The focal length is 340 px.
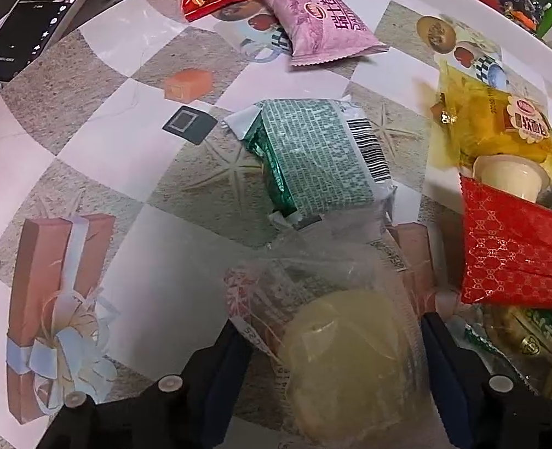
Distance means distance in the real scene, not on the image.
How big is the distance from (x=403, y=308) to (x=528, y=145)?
0.484 feet

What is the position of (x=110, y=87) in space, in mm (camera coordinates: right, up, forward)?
(-101, 80, 171)

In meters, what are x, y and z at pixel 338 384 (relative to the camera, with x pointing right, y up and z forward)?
(0.017, -0.046, 0.088)

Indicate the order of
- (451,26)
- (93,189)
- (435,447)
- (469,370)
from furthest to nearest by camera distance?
(451,26) → (93,189) → (435,447) → (469,370)

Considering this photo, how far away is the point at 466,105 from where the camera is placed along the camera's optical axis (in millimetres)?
166

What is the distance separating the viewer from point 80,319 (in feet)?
0.398

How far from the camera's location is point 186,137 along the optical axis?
0.538 feet

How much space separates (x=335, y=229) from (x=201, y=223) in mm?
60

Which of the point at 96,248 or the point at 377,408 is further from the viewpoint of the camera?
the point at 96,248

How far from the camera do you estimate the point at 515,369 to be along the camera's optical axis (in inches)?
4.69

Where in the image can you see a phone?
(55,4)

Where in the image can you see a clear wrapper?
[349,371]

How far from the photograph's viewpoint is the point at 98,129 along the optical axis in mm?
159

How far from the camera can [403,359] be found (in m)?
0.091

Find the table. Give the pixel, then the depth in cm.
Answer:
(126, 251), 13.6 cm

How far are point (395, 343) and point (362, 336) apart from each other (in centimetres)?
1.1

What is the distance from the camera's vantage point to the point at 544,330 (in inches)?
4.72

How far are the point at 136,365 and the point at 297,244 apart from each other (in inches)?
3.13

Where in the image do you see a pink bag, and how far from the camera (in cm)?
(323,21), 17.8 cm

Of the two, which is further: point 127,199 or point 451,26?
point 451,26

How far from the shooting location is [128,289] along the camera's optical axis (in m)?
0.129
